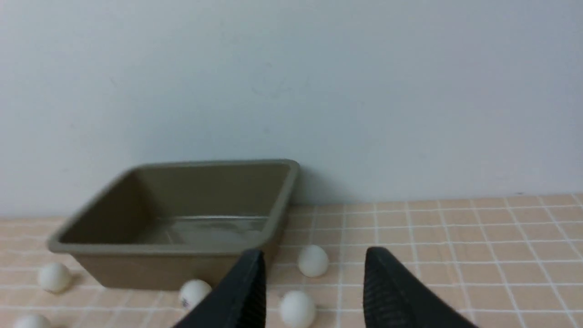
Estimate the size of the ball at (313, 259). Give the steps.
Real span ≈ 4.0 cm
Edge pixels: (313, 244), (313, 277)
Span in pixels = 277 − 244 = 33 px
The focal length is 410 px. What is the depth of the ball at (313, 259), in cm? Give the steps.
Distance from the camera = focal length × real span / span in pixels = 410 × 4.0 / 33 = 49.7 cm
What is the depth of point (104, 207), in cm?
63.1
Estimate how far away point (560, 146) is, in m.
0.595
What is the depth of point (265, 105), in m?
0.627
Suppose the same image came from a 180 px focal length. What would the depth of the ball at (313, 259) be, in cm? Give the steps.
Distance from the camera = focal length × real span / span in pixels = 180 × 4.0 / 33 = 21.8 cm
